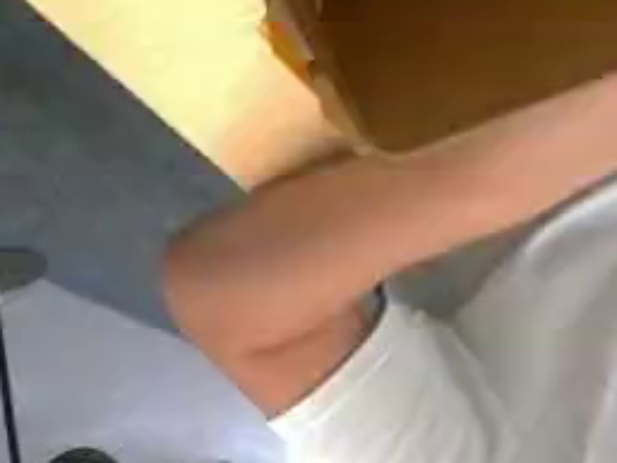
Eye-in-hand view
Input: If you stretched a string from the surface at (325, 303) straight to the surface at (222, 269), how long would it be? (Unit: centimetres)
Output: 6.2 cm.
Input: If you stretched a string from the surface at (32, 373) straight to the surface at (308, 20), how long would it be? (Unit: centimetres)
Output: 324.5 cm.
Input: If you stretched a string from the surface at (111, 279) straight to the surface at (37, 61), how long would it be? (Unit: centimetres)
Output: 111.0 cm.
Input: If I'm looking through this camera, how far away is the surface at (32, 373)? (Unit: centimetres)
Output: 334.9 cm.
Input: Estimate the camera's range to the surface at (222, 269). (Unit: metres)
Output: 0.600 m.
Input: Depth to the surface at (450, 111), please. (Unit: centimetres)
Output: 27.8 cm.
